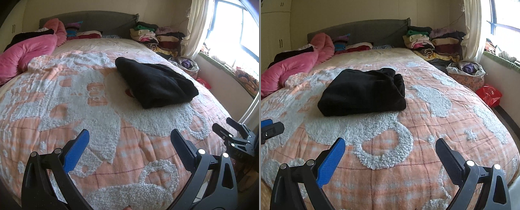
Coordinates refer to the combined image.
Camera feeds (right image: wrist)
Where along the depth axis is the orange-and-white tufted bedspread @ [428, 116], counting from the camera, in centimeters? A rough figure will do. around 23 centimeters
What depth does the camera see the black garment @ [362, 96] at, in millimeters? around 222 millimeters
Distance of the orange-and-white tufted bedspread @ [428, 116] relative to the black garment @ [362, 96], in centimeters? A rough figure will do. around 14 centimeters
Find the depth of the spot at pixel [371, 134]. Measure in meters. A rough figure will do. around 0.20 meters
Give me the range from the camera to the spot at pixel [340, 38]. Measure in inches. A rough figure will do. around 62 inches
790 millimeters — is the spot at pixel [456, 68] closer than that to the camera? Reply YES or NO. NO
